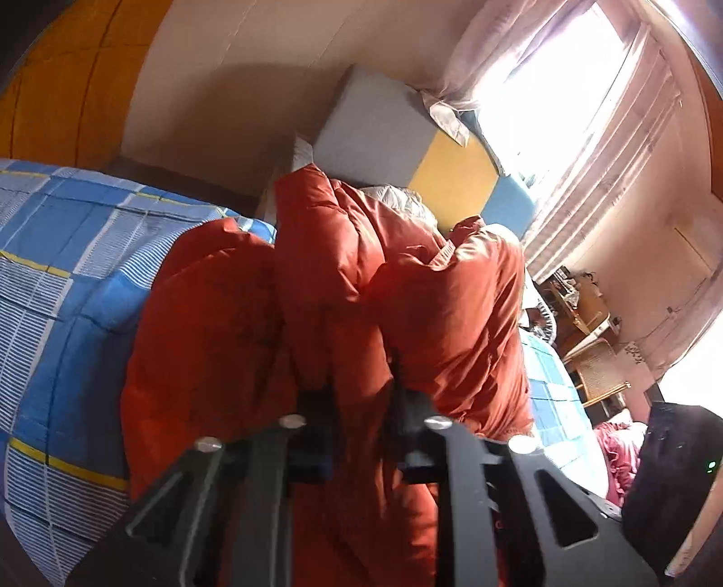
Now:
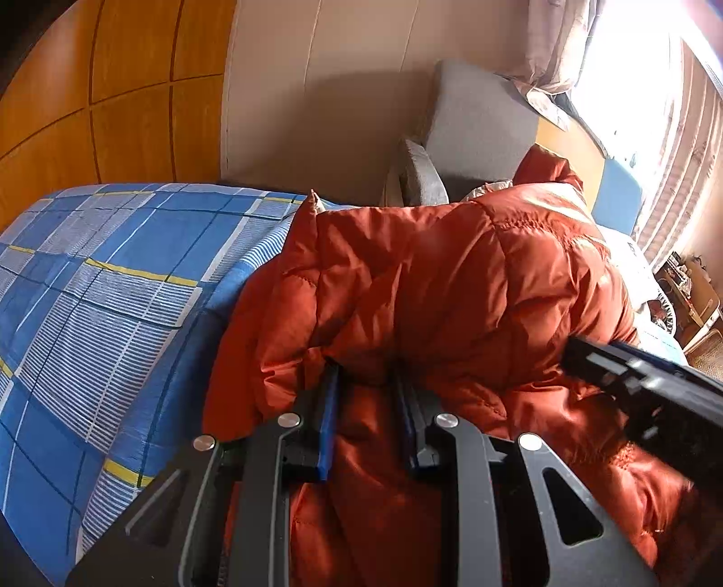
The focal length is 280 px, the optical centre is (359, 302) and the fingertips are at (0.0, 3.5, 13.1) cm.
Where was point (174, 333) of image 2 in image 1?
[51, 322]
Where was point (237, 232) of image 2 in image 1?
[109, 225]
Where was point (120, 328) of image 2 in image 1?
[11, 316]
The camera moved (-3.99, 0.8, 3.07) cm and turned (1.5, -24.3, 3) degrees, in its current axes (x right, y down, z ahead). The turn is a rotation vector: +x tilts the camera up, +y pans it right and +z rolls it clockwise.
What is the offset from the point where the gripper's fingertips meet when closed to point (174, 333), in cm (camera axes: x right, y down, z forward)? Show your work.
Same point in image 1: (51, 322)
Lens distortion: too large to triangulate
Depth ≈ 16.9 cm
Right of the camera ≈ -13.4 cm
Down from the camera ≈ 2.2 cm
From the fingertips = (right, down, depth) - fingertips = (-13.4, 2.2, 16.9) - (0.0, 3.5, 13.1) = (-13.4, -1.3, 3.8) cm
Would closing now pinch that exact spot? no
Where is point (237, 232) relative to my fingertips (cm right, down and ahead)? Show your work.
Same point in image 1: (109, 225)
Lens distortion: too large to triangulate
Depth ≈ 25.4 cm
Right of the camera ≈ -12.1 cm
Down from the camera ≈ -7.0 cm
From the fingertips = (right, down, depth) - fingertips = (-12.1, -7.0, 25.4) - (0.0, 3.5, 13.1) = (-12.1, -10.5, 12.3) cm
Would closing now pinch that exact spot? no
